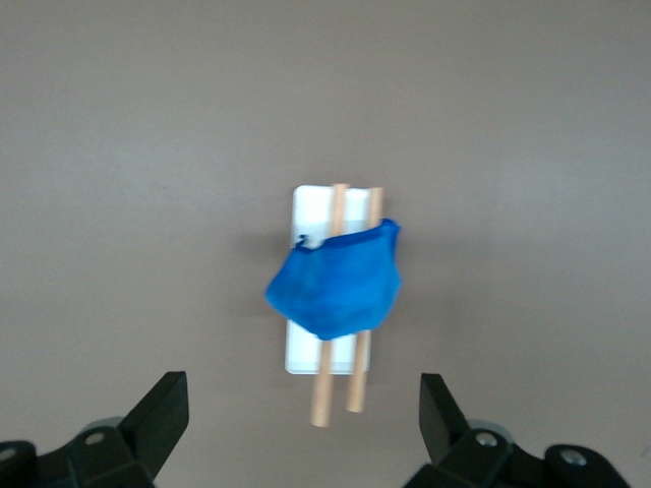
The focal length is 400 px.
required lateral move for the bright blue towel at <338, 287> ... Right.
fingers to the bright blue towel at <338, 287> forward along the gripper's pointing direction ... 21.6 centimetres.
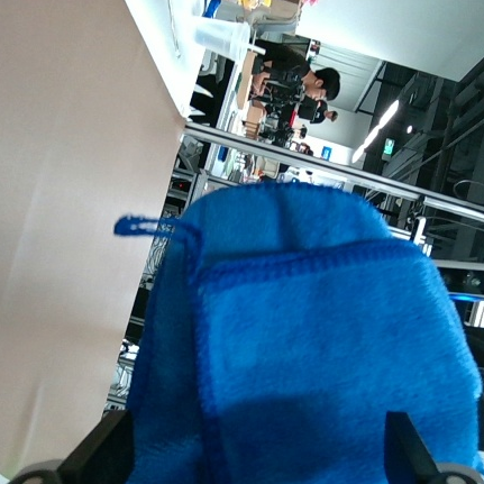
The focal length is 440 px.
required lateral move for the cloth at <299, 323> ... Right.
